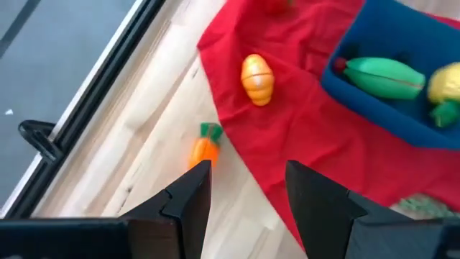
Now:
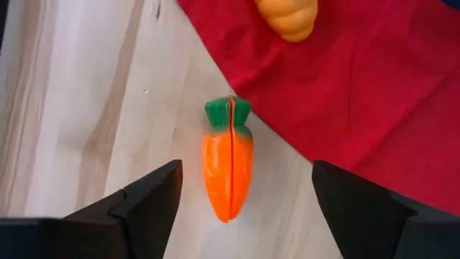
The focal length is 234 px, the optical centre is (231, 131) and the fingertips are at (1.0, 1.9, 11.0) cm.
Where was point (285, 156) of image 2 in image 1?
[239, 166]
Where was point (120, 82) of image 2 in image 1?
[165, 103]
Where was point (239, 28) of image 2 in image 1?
[229, 92]
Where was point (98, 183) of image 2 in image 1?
[135, 150]
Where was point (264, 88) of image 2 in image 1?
[235, 125]
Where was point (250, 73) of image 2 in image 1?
[229, 115]
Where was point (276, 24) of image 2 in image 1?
[249, 94]
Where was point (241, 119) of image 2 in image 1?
[215, 135]
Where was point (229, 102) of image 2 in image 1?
[211, 124]
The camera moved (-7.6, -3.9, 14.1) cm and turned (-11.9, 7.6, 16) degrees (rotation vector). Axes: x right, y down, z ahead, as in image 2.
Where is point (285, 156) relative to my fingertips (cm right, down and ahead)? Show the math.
Same point in image 1: (239, 166)
Lens distortion: small
Without the rotation = (239, 166) rotated by (11.9, -7.6, -16) degrees = (211, 118)
Shift in x = 211 - 285 = -74 px
Pixels from centre = 211 - 231 = -20 px
Depth = (focal length * move right - pixels from centre * move ahead) / shift = (234 * (-7.6) - (-20) * 14.1) / (-74) = (-1778.4 - (-282)) / (-74) = -1496.4 / (-74) = 20.2 cm
Right of the camera = (x - centre x) * depth / focal length = (285 - 231) * 20.2 / 234 = 4.7 cm
Down from the camera = (y - centre y) * depth / focal length = (156 - 131) * 20.2 / 234 = 2.2 cm
Offset = (right, down, depth) - fingertips = (4.7, 2.2, 20.2) - (1.0, 1.9, 11.0) = (3.7, 0.3, 9.2) cm
Is that point where the fingertips would close? no
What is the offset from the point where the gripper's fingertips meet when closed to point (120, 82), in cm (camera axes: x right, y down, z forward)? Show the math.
Same point in image 1: (165, 103)
Lens distortion: small
Without the rotation = (165, 103) rotated by (11.9, -7.6, -16) degrees = (114, 76)
Shift in x = 114 - 120 = -6 px, too small to triangulate
Depth by eye ~ 18.5 cm
Right of the camera = (x - centre x) * depth / focal length = (120 - 231) * 18.5 / 234 = -8.8 cm
Down from the camera = (y - centre y) * depth / focal length = (82 - 131) * 18.5 / 234 = -3.9 cm
Offset = (right, down, depth) - fingertips = (-8.8, -3.9, 18.5) - (1.0, 1.9, 11.0) = (-9.8, -5.8, 7.5) cm
Is that point where the fingertips would close? no
